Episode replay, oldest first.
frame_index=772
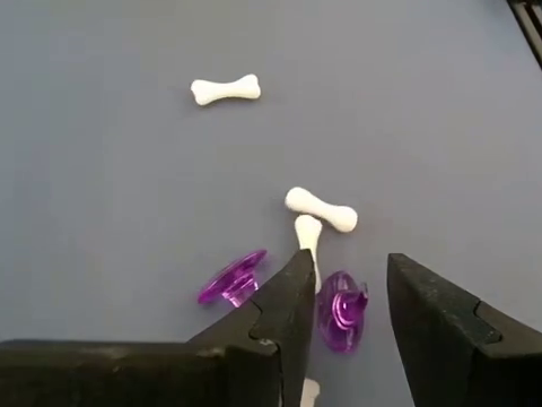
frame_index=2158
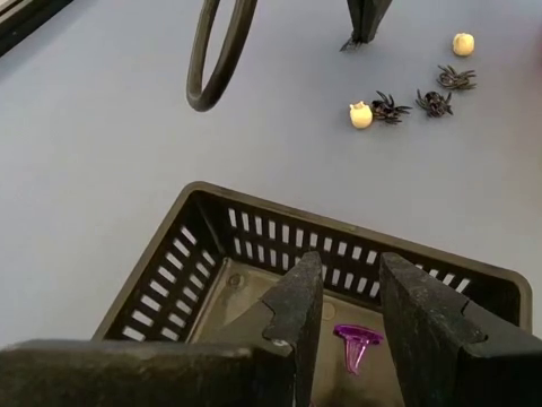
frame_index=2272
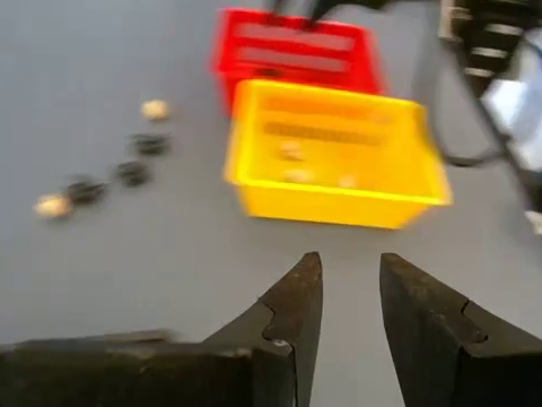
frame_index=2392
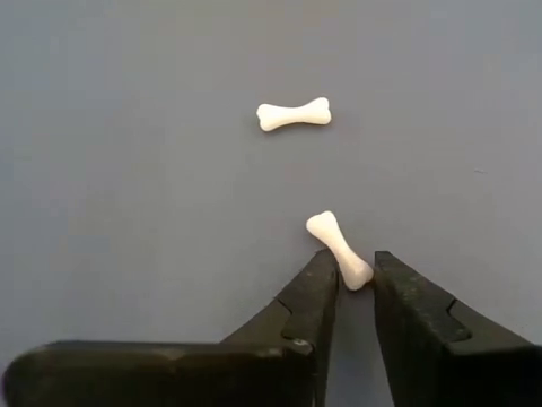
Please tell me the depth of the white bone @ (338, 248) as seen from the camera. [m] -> 0.099 metres
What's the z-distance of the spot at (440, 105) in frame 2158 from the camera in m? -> 0.256 metres
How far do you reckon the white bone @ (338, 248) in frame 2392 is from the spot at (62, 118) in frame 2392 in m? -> 0.093 metres
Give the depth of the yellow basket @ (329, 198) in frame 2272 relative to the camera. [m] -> 0.256 metres
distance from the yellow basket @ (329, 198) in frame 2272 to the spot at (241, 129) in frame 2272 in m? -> 0.082 metres
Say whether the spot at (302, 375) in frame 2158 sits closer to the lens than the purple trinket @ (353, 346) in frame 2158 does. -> yep
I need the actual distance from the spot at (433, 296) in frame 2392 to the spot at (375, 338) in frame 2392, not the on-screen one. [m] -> 0.028 metres
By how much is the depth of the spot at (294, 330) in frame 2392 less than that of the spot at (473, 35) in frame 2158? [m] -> 0.237 metres
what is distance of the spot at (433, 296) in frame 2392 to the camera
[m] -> 0.072 metres
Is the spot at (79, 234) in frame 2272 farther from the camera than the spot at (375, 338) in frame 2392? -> yep
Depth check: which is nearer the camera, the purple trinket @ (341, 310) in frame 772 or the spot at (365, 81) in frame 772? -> the purple trinket @ (341, 310) in frame 772
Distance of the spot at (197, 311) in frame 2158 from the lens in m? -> 0.191 metres
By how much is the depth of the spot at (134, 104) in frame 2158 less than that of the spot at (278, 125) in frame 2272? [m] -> 0.051 metres
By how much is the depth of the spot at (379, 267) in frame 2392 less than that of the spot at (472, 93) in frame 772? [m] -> 0.071 metres
